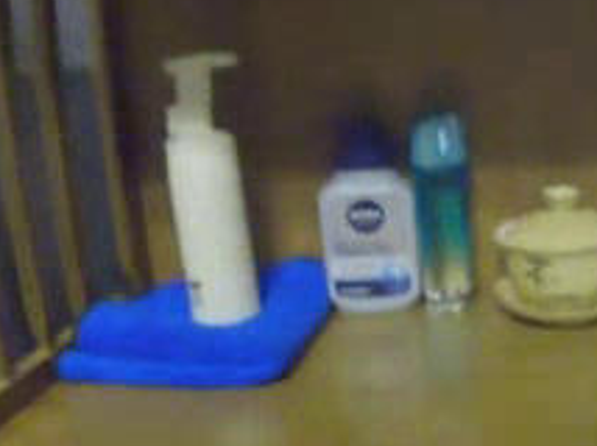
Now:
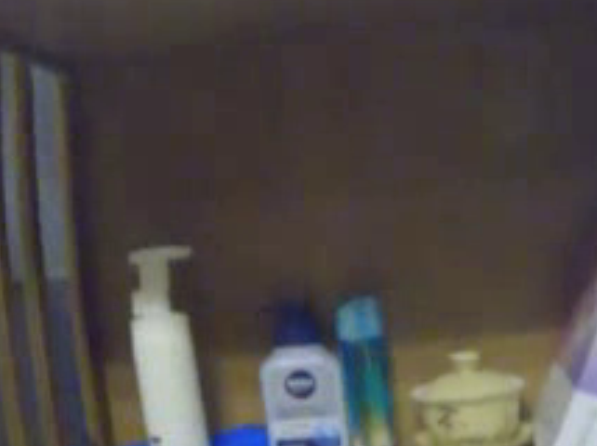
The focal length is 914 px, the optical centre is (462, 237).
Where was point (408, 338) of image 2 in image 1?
[495, 165]
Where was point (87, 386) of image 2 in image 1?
[118, 209]
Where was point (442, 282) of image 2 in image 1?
[538, 99]
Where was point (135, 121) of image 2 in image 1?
out of view
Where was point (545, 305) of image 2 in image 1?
out of view
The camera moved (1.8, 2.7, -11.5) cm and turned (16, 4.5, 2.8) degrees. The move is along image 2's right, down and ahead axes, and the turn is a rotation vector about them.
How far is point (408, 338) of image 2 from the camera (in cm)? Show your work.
In image 1: (495, 165)
Lens distortion: too large to triangulate
Depth ≈ 72.0 cm
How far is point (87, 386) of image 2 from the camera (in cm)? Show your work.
In image 1: (118, 209)
Lens distortion: too large to triangulate
Depth ≈ 68.8 cm
